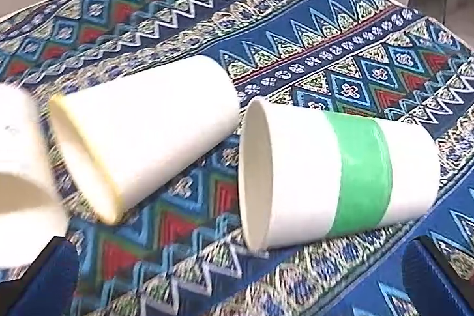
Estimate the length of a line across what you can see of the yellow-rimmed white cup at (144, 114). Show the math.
Physical size ≈ 5.8 cm
Endpoints: (132, 74), (166, 183)
Size in pixels = sqrt((166 - 132)^2 + (183 - 74)^2) = 114 px
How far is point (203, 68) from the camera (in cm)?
21.8
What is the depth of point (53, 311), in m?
0.090
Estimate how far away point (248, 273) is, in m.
0.192
